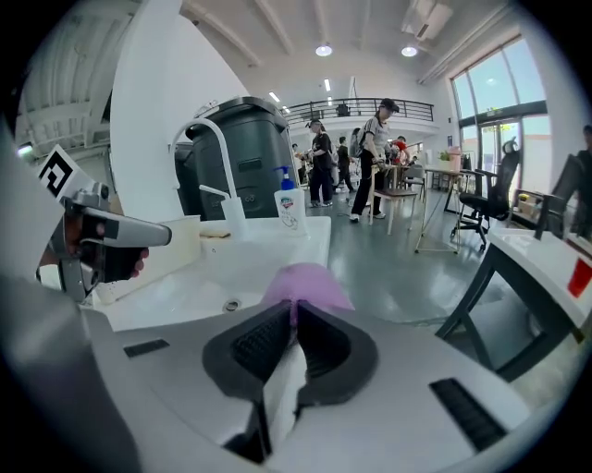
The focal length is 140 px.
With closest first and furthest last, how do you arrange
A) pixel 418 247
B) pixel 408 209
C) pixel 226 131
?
pixel 226 131 → pixel 418 247 → pixel 408 209

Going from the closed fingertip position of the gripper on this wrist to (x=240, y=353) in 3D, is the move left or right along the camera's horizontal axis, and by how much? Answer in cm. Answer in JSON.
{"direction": "left", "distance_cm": 2.0}

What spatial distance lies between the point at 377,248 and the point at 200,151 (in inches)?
56.69

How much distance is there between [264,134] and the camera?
1.858 feet

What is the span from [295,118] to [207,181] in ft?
18.01

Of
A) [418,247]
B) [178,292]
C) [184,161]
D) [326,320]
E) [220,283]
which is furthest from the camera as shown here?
[418,247]

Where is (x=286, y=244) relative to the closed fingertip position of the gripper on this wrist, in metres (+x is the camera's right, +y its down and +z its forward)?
(-0.021, -0.029, 0.228)

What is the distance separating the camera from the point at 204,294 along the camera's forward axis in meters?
0.38

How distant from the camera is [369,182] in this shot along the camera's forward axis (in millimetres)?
1519

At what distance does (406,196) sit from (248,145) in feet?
4.30

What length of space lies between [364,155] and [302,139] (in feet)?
13.56

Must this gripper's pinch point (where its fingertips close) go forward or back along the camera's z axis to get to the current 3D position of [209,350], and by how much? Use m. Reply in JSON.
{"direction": "back", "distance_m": 0.066}

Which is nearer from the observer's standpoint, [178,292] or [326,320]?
[326,320]

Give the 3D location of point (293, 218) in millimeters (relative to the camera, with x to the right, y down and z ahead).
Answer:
(-10, -38, 329)

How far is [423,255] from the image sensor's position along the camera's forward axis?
2.974ft

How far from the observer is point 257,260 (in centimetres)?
36.6

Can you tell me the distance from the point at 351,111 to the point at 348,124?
542mm

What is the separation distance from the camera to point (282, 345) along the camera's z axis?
89 mm

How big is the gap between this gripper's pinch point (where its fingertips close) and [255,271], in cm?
29.1

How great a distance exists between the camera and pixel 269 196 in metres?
0.67

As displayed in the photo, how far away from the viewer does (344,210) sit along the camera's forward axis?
218.2 centimetres

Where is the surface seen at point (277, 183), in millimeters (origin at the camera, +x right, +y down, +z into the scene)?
(-99, -254, 668)

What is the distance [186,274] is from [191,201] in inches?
31.16

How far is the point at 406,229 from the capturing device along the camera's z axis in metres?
1.33

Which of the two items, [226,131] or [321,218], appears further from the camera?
[226,131]

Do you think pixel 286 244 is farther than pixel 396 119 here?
No

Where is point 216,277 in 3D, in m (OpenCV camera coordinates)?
(-0.267, 0.143, 0.413)
